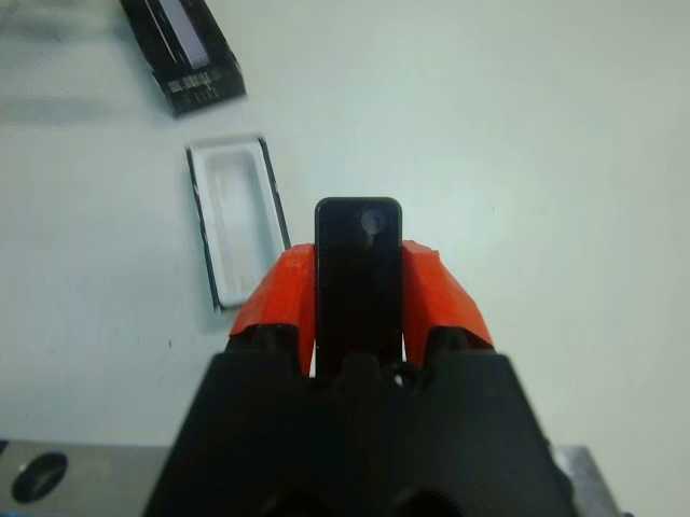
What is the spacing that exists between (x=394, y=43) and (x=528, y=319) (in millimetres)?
242

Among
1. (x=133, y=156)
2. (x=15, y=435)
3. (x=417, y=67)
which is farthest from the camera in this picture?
(x=417, y=67)

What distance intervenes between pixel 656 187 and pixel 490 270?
17.7cm

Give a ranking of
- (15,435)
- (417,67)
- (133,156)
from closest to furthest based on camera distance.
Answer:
(15,435), (133,156), (417,67)

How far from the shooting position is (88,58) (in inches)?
8.67

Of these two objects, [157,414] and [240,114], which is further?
[240,114]

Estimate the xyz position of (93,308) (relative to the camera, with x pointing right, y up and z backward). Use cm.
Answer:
(-15.4, -1.7, -18.8)

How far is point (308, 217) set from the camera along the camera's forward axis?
8.67 inches

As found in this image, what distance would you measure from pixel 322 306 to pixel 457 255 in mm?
146

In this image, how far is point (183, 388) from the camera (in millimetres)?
186

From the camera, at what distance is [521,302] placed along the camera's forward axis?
230 millimetres

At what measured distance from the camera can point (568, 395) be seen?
220 mm

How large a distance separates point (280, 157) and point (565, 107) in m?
0.244

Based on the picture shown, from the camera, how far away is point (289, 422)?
0.165 feet

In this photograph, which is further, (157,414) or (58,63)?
(58,63)

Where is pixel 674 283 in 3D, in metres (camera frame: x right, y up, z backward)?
(0.254, -0.004, -0.251)

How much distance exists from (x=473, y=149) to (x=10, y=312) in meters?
0.324

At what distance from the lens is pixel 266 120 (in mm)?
231

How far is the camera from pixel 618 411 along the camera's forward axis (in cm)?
22.3

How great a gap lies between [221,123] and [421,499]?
251 millimetres

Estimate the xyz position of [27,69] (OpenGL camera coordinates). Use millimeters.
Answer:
(-229, 146, -212)

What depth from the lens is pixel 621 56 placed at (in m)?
0.294

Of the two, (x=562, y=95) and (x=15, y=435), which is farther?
(x=562, y=95)
